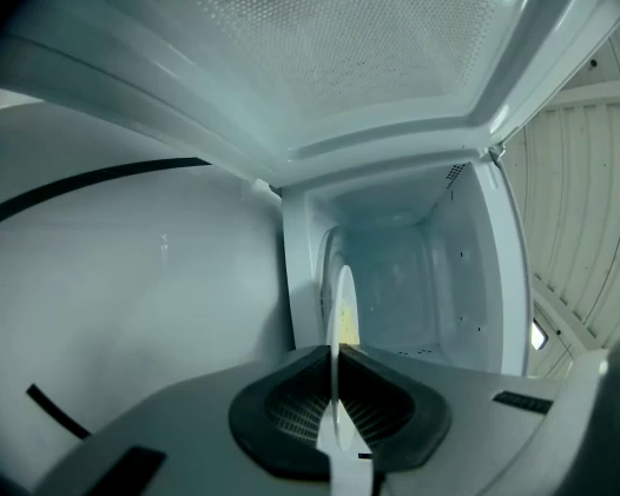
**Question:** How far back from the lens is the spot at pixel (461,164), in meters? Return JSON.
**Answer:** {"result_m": 0.131}

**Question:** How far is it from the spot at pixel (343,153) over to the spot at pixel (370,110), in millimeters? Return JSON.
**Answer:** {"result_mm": 43}

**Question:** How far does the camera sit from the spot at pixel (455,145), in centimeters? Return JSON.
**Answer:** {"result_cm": 11.7}

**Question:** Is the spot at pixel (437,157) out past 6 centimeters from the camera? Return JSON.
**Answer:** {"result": true}

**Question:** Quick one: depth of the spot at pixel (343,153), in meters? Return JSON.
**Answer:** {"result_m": 0.137}

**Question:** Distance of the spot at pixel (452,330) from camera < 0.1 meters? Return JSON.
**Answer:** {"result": false}

